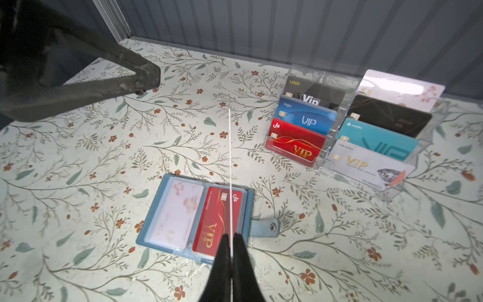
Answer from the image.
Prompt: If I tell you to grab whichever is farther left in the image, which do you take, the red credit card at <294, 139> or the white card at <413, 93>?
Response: The red credit card.

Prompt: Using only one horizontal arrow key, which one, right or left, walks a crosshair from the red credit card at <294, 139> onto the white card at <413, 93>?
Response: Right.

